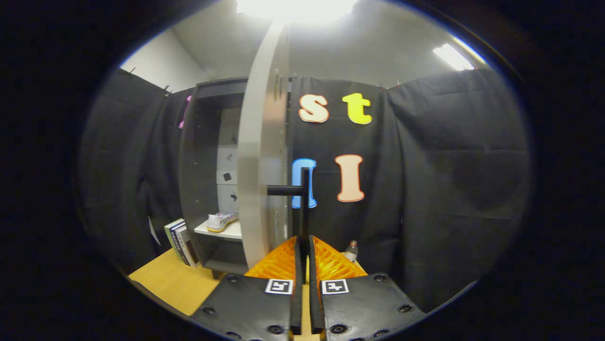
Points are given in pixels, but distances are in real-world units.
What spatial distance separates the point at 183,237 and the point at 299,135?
0.87 meters

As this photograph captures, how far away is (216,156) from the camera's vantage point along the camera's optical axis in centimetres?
65.7

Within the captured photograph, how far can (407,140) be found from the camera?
0.83m

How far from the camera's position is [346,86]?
2.964ft

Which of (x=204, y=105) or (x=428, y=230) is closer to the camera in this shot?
(x=204, y=105)

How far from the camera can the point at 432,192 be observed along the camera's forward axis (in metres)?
0.70

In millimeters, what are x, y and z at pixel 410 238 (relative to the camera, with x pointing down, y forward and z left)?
(461, 763, -664)

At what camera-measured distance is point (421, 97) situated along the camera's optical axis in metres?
0.69

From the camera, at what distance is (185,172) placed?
40.4cm

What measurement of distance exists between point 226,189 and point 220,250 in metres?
0.34

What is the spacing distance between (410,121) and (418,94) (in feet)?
0.86

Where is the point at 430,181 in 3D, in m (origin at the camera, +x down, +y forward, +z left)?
(0.031, 0.710, -0.737)

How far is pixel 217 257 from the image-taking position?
0.49 meters

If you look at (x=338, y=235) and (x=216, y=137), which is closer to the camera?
(x=216, y=137)

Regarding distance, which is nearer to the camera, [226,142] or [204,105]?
[204,105]

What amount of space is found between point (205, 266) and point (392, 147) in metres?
1.24

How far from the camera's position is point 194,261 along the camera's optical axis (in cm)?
48.3
